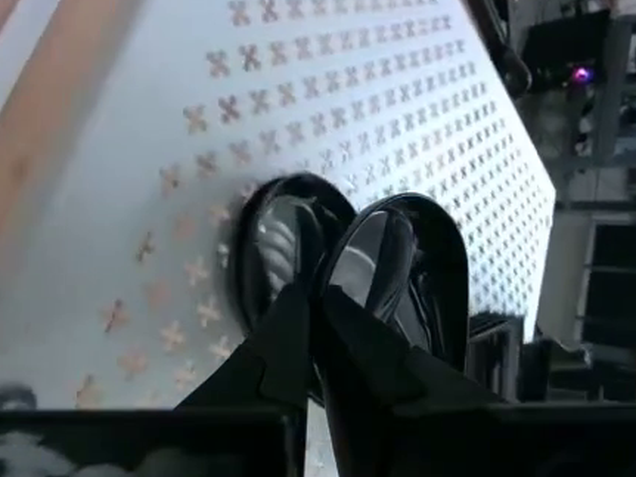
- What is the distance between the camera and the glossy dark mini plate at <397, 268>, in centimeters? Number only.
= 14.3
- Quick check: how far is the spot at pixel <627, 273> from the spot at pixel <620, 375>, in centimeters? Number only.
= 170.5
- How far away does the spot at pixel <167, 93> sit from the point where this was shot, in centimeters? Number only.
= 10.4
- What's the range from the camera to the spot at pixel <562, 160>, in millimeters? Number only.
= 3281
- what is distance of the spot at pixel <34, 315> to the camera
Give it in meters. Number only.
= 0.084
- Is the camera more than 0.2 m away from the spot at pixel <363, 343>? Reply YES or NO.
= NO
